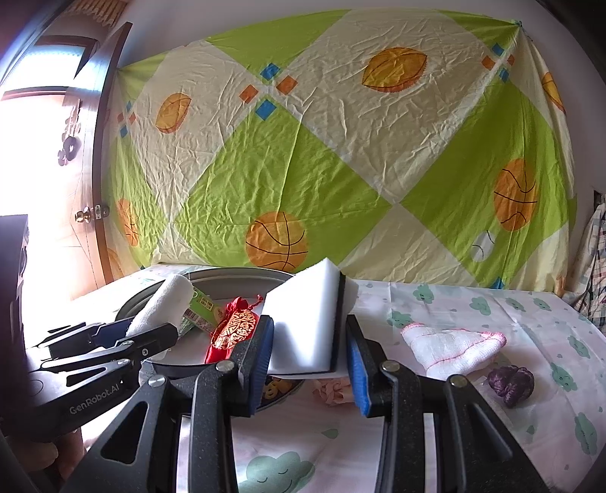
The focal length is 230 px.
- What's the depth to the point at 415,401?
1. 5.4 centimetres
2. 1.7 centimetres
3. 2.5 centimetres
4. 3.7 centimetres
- 1
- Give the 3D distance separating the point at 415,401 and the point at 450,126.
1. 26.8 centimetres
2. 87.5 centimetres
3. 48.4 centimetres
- 3
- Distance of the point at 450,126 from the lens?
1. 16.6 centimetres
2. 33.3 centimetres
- 2
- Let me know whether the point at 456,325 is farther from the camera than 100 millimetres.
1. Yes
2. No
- 1
